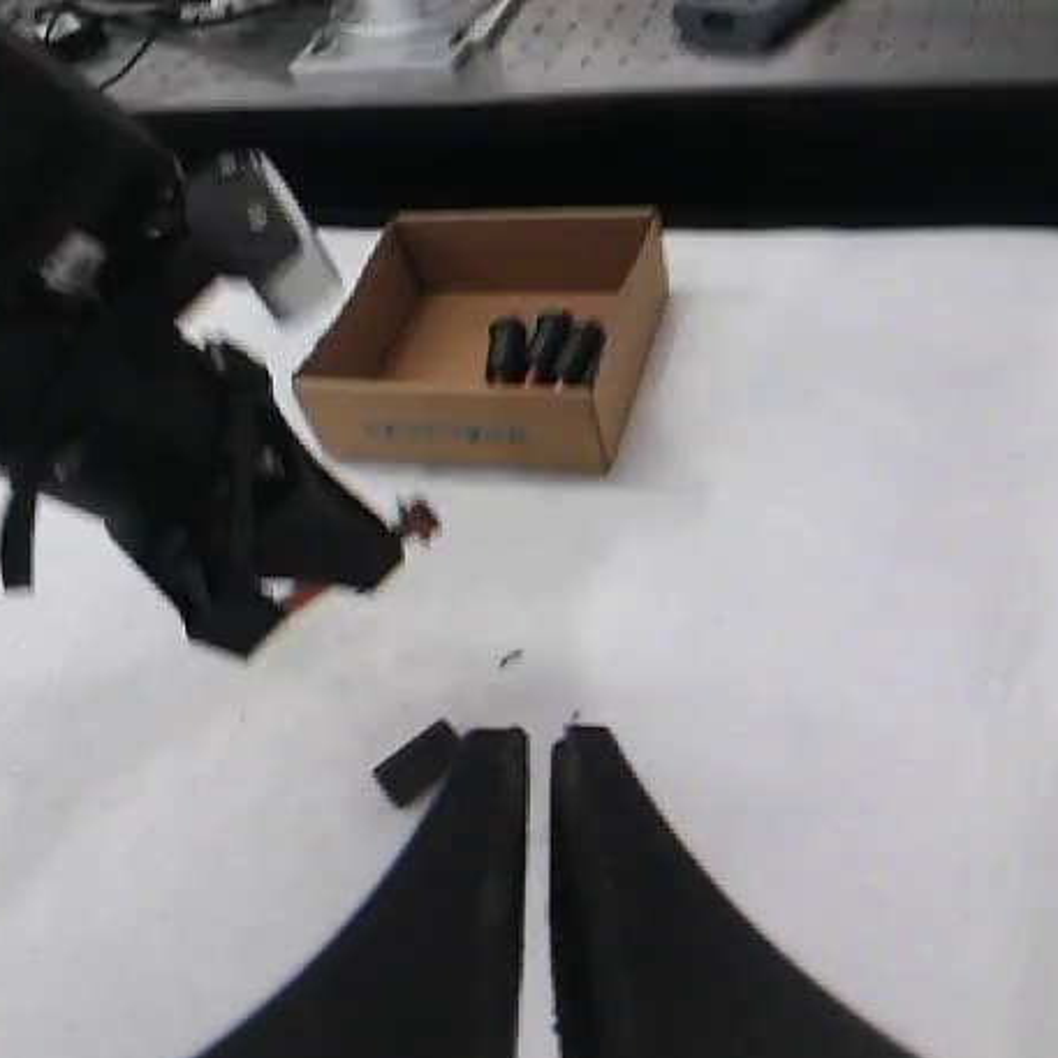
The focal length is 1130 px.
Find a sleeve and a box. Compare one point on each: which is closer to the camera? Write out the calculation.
Sleeve: pixel (413, 765), depth ≈ 41.4 cm
Box: pixel (392, 424), depth ≈ 52.3 cm
Depths: 41.4 < 52.3
Closer to the camera: sleeve
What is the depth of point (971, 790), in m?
0.371
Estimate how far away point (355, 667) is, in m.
0.464
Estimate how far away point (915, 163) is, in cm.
62.7
